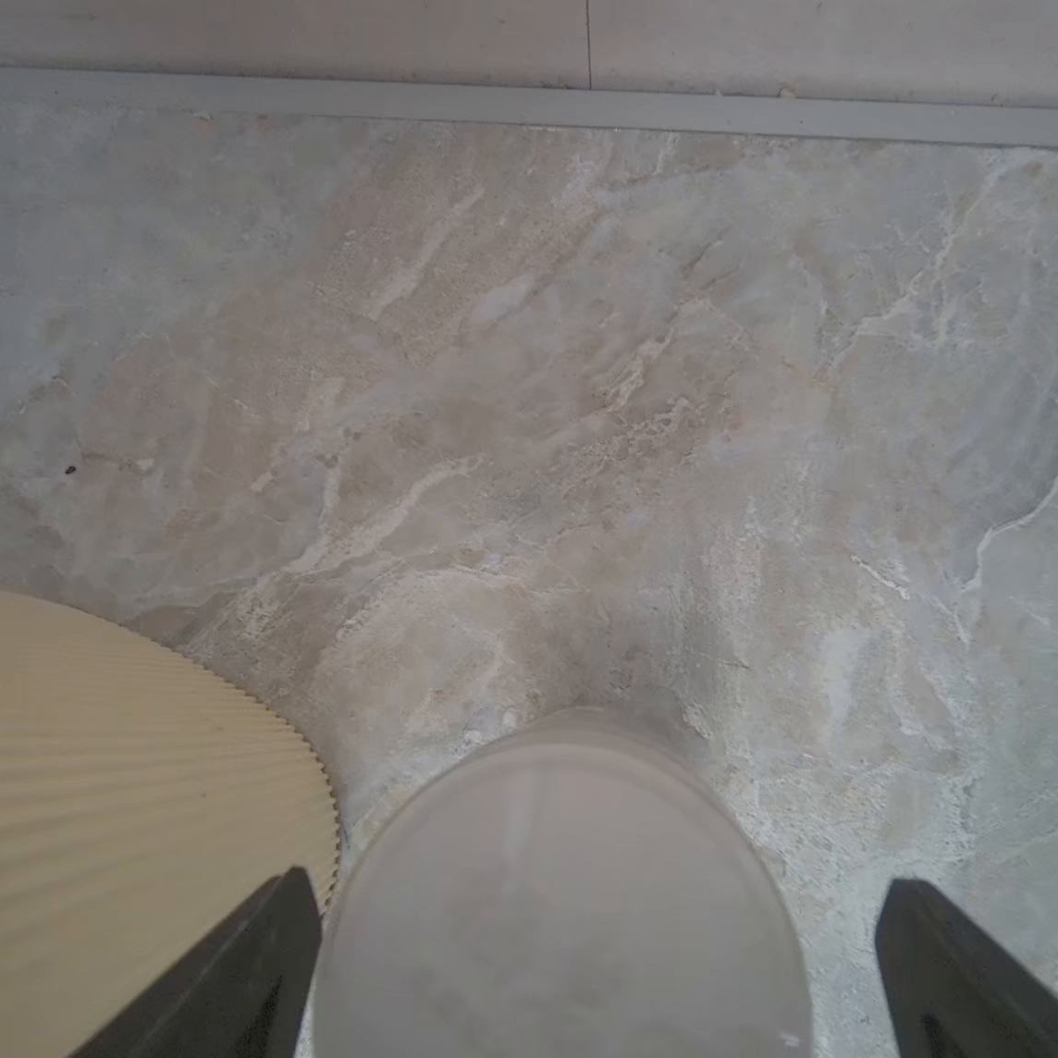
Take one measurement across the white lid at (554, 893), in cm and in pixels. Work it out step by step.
True size ≈ 6.1 cm
Opposite edges: (337, 893), (781, 893)
Size in pixels = 781 - 337 = 444 px
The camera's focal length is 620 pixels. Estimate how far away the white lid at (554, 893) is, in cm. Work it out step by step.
Depth = focal length × true size / size in pixels = 620 × 6.1 / 444 = 8.5 cm
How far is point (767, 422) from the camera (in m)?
0.267
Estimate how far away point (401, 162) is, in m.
0.301
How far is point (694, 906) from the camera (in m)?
0.084
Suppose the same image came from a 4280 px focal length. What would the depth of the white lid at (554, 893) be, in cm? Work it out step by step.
Depth = focal length × true size / size in pixels = 4280 × 6.1 / 444 = 58.8 cm
